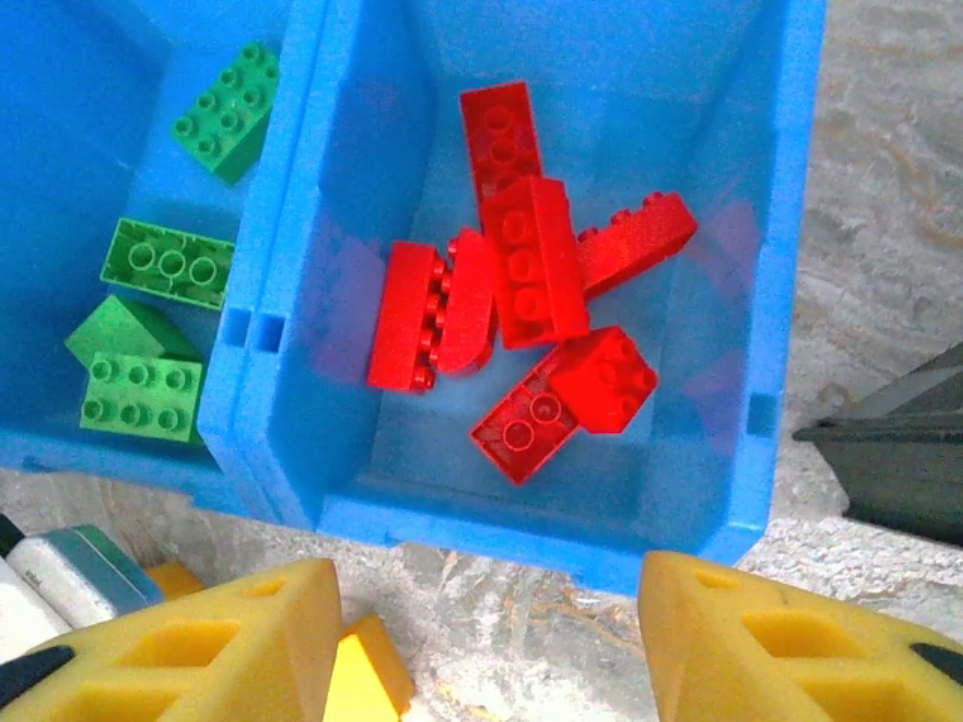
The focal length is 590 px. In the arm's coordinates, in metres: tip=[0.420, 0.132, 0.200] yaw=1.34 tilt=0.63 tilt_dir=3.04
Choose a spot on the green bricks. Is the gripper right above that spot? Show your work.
Green bricks: at (167, 263)
Spot straight below the gripper: (521, 516)
Gap right in the picture: about -0.164 m
Gap up in the picture: about 0.116 m
Picture right, in the arm's axes = (cos(yaw), sin(yaw)) = (cos(1.34), sin(1.34)) = (0.229, 0.973)
Picture up, in the arm's axes = (-sin(yaw), cos(yaw)) = (-0.973, 0.229)
Move = gap right * picture right + gap up * picture up = -0.164 * (0.229, 0.973) + 0.116 * (-0.973, 0.229) = (-0.150, -0.133) m
New position = tip + move = (0.420, 0.132) + (-0.150, -0.133) = (0.270, -0.001) m
Length of the move = sqrt((-0.150)^2 + (-0.133)^2) = 0.200 m
Lined up (within 0.02 m)? 0.200 >= 0.02, so no
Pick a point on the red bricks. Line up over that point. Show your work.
Red bricks: at (527, 279)
Spot straight below the gripper: (521, 516)
Gap right in the picture: about 0.006 m
Gap up in the picture: about 0.092 m
Picture right, in the arm's axes = (cos(yaw), sin(yaw)) = (cos(1.34), sin(1.34)) = (0.229, 0.973)
Picture up, in the arm's axes = (-sin(yaw), cos(yaw)) = (-0.973, 0.229)
Move = gap right * picture right + gap up * picture up = 0.006 * (0.229, 0.973) + 0.092 * (-0.973, 0.229) = (-0.088, 0.027) m
New position = tip + move = (0.420, 0.132) + (-0.088, 0.027) = (0.332, 0.159) m
Length of the move = sqrt((-0.088)^2 + 0.027^2) = 0.092 m
Lined up to begin with (within 0.02 m)? 0.092 >= 0.02, so no
